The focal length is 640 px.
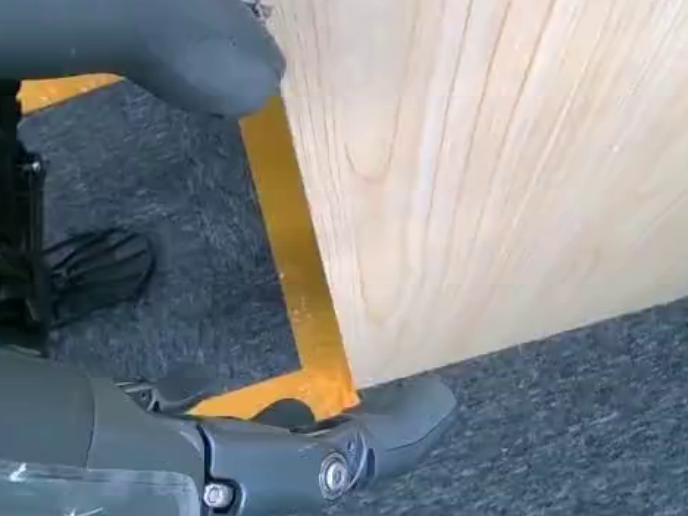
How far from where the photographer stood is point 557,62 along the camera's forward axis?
0.224 meters

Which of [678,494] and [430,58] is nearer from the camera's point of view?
[430,58]

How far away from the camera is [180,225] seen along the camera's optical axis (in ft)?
2.772

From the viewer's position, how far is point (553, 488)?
0.715 metres

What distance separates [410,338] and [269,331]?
259 millimetres

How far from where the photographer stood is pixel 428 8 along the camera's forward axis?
177 mm

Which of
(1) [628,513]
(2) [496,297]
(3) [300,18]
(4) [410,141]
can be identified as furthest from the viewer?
(1) [628,513]

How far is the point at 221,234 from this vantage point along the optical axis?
843 millimetres

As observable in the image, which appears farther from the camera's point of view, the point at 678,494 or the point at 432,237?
the point at 678,494

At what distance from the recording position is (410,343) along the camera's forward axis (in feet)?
1.992

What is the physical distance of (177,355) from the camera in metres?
0.783

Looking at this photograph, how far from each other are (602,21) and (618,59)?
0.100 feet

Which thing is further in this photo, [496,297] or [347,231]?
[496,297]

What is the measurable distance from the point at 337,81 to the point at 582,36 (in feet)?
0.277

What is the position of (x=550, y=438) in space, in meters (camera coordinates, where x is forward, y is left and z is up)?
(0.733, -0.227, -0.201)

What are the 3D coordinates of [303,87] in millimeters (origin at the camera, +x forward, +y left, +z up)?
(196, 13, 53)

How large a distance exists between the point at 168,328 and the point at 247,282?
11.6cm

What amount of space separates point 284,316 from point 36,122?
47.7 centimetres

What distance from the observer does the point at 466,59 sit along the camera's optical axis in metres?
0.206

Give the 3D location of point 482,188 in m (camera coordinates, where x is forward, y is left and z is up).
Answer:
(0.310, -0.065, 0.033)

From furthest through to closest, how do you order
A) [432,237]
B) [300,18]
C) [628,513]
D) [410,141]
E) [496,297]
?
1. [628,513]
2. [496,297]
3. [432,237]
4. [410,141]
5. [300,18]

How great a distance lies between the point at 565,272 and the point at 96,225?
0.607 metres

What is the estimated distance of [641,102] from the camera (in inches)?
10.78
